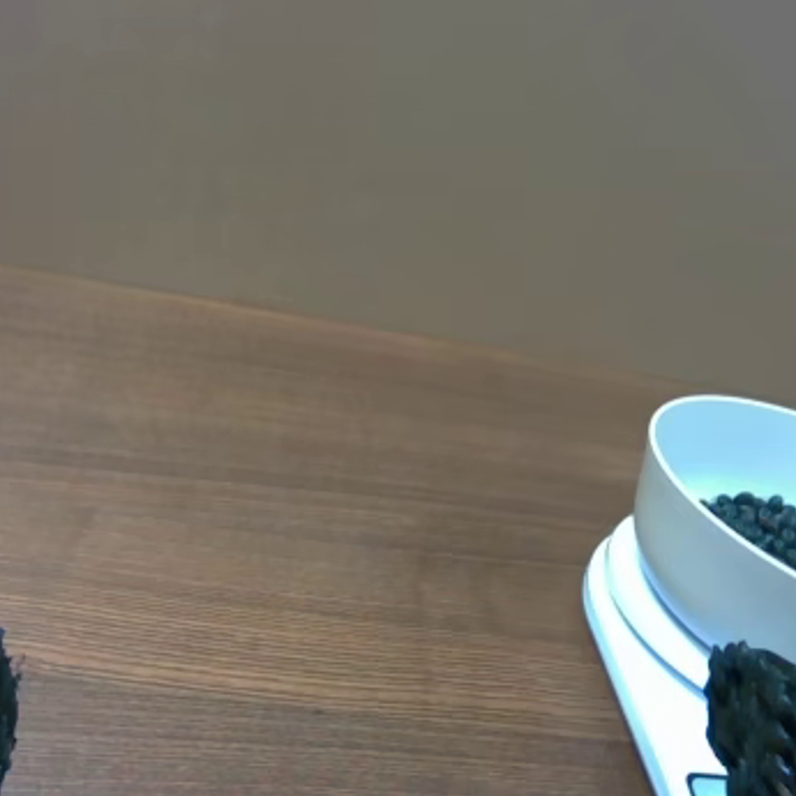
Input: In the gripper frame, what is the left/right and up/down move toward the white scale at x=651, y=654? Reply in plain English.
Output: Aligning the claw with the white scale at x=651, y=654 in the tool frame takes 118 mm right and 161 mm down.
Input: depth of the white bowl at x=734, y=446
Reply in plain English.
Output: The range from the camera to the white bowl is 390 mm.
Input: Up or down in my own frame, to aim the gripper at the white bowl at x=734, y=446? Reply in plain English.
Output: In the gripper's own frame, pointing straight at the white bowl at x=734, y=446 requires the gripper to move down.
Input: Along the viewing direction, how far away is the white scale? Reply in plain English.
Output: In this image, the depth of the white scale is roughly 323 mm.
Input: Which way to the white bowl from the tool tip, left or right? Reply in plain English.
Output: To reach the white bowl, the hand has to go right.
